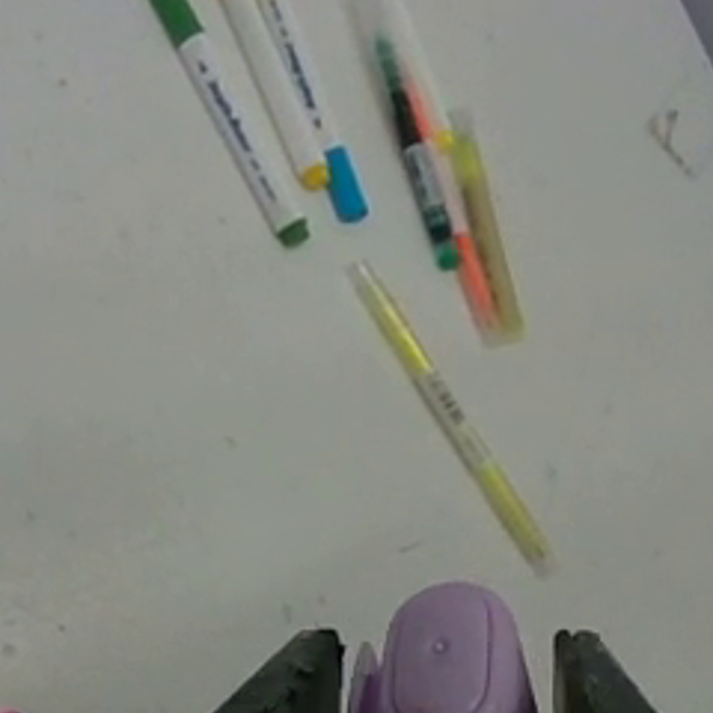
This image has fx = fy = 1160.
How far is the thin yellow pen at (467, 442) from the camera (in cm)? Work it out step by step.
Actual span ≈ 15.0 cm
Opposite edges: (354, 264), (545, 566)
Apparent span = sqrt((545 - 354)^2 + (566 - 264)^2) = 357 px
Depth = focal length * actual span / apparent span = 1160 * 15.0 / 357 = 48.7 cm
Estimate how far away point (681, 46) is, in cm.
73.8
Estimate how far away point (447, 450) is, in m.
0.485
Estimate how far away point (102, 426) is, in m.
0.387
